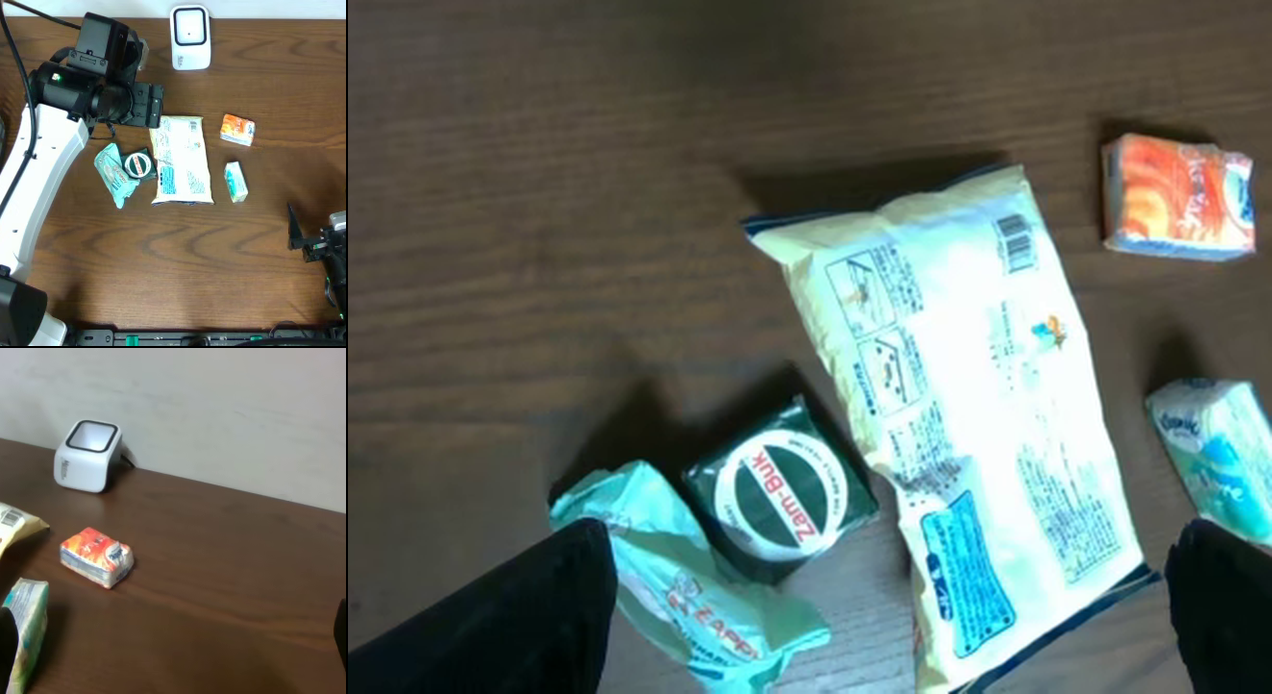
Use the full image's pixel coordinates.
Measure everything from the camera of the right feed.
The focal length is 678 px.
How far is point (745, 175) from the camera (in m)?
0.312
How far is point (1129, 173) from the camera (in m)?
0.316
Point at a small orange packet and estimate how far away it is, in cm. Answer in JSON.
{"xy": [1177, 194], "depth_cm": 31.5}
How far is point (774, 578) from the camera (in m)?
0.286
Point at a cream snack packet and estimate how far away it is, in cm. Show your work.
Position in the image: (967, 435)
Edges: (888, 204), (1048, 634)
Size in pixels = √((1048 - 888)² + (634 - 204)²) = 459 px
Physical size ≈ 19.4 cm
Depth = focal length · physical size / size in pixels = 678 · 19.4 / 459 = 28.7 cm
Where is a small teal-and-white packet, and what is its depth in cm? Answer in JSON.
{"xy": [1231, 458], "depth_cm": 29.6}
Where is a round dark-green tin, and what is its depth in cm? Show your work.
Position in the image: (770, 497)
Edges: (739, 434), (818, 553)
Size in pixels = √((818 - 739)² + (553 - 434)²) = 143 px
Physical size ≈ 6.2 cm
Depth = focal length · physical size / size in pixels = 678 · 6.2 / 143 = 29.4 cm
